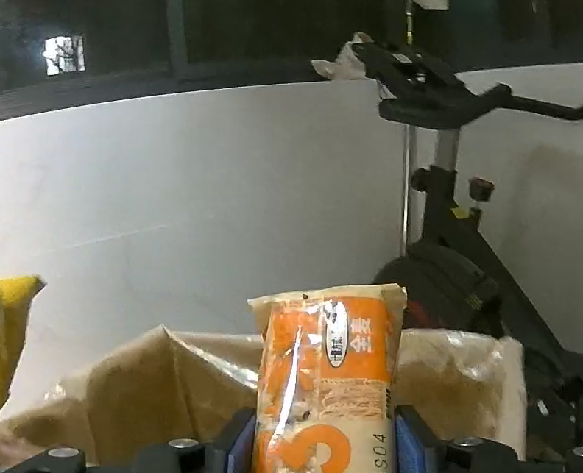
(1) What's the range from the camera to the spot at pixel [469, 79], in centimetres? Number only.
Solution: 134.4
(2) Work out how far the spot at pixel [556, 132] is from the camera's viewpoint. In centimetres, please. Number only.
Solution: 113.0
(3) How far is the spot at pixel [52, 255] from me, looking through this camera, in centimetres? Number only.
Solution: 112.4
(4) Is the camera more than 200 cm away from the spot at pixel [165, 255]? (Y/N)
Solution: N
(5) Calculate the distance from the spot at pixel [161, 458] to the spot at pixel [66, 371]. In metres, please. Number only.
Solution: 1.196
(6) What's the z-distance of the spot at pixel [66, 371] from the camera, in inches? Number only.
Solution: 45.4
